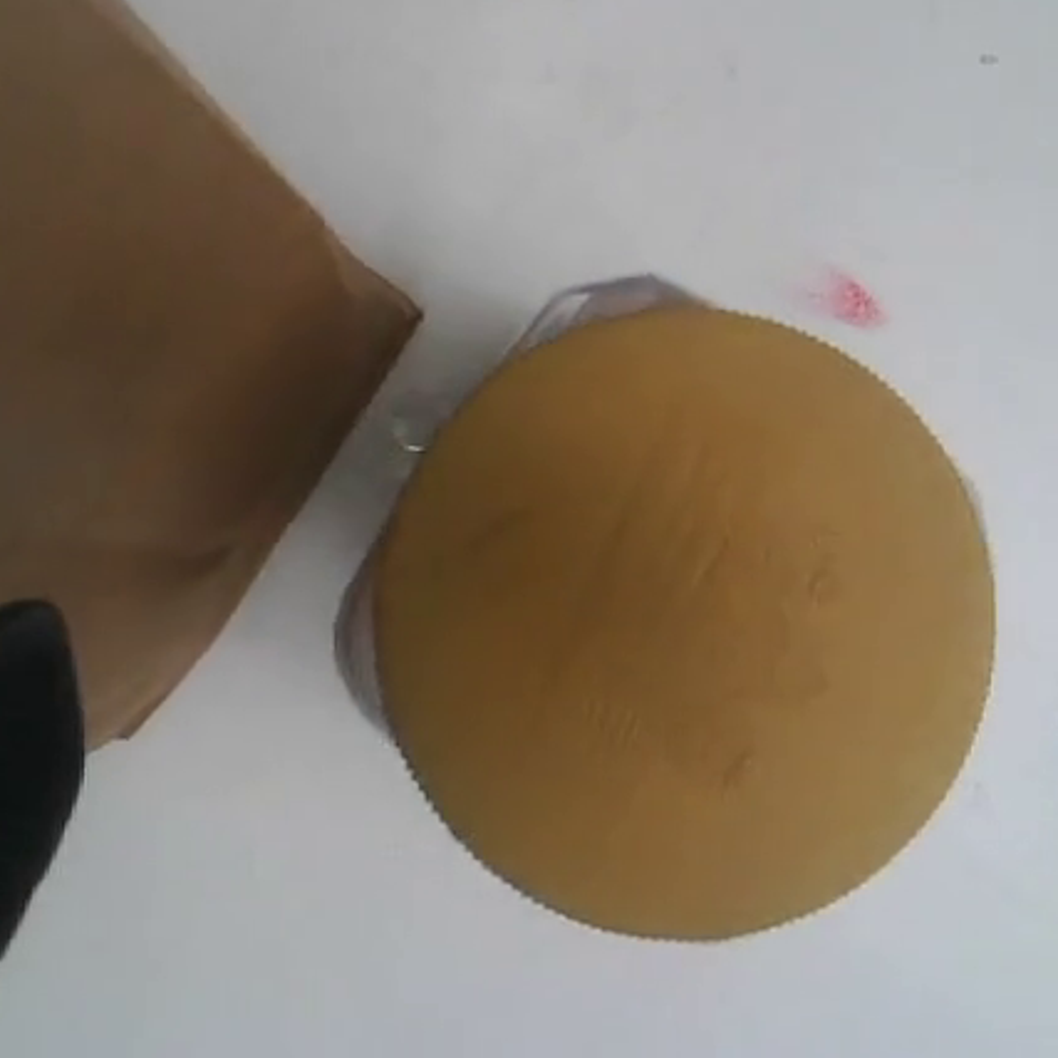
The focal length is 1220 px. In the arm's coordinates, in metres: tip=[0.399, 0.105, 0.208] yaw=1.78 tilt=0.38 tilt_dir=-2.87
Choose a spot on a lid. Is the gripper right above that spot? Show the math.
Lid: at (687, 615)
Spot straight below the gripper: (572, 652)
Offset right in the image ≈ 0.017 m
Offset up in the image ≈ 0.006 m
Image right, in the arm's axes = (cos(yaw), sin(yaw)) = (cos(1.78), sin(1.78)) = (-0.208, 0.978)
Image up, in the arm's axes = (-sin(yaw), cos(yaw)) = (-0.978, -0.208)
Move = offset right · image right + offset up · image up = 0.017 · (-0.208, 0.978) + 0.006 · (-0.978, -0.208) = (-0.009, 0.015) m
Goal = tip + move = (0.399, 0.105) + (-0.009, 0.015) = (0.390, 0.120) m
Distance to move = √((-0.009)² + 0.015²) = 0.017 m
Lined up (within 0.02 m)? 0.017 < 0.02, so yes
